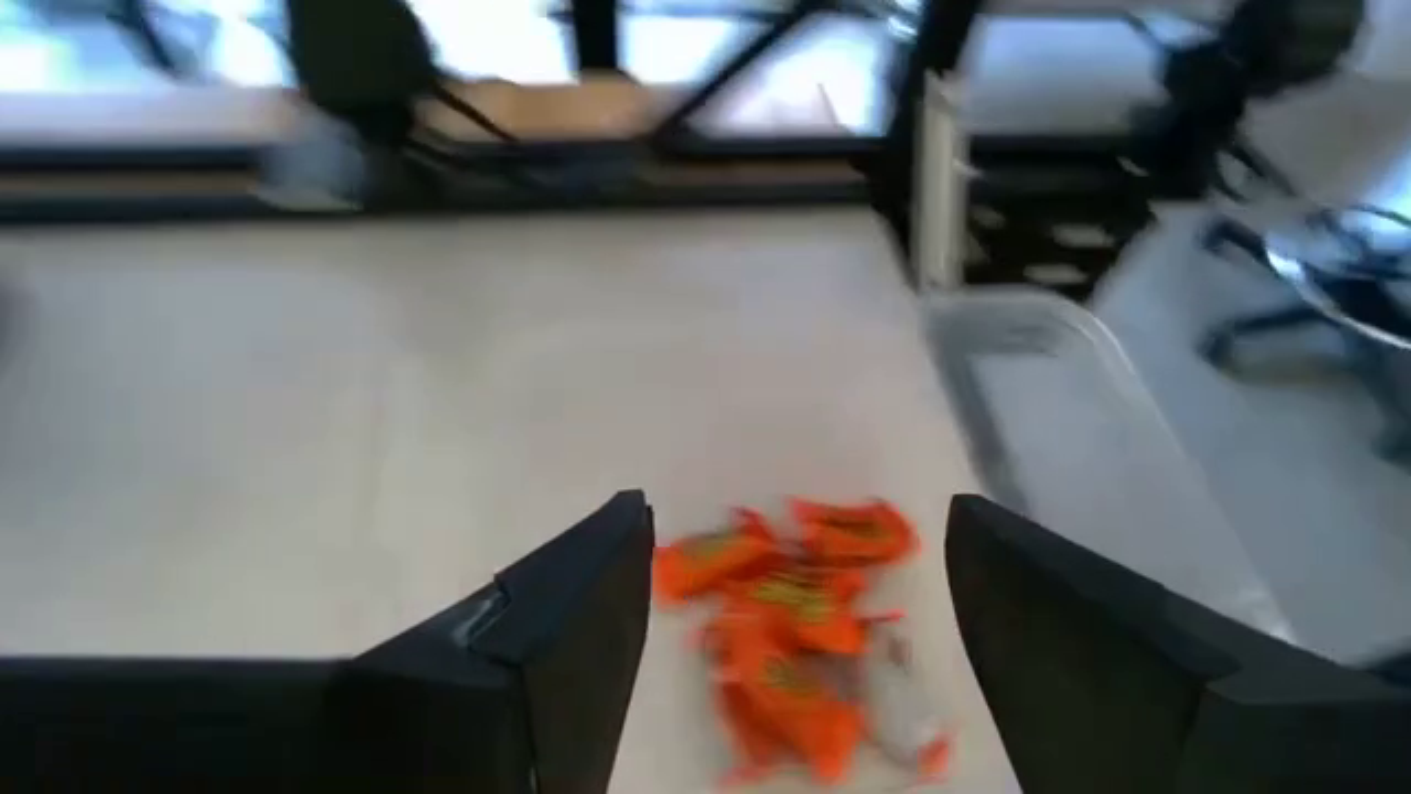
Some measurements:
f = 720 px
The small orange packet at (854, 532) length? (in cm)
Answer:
About 5.9 cm.
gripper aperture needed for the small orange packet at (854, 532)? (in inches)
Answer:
Something like 1.3 in.
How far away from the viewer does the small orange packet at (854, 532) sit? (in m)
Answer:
About 0.387 m from the camera.
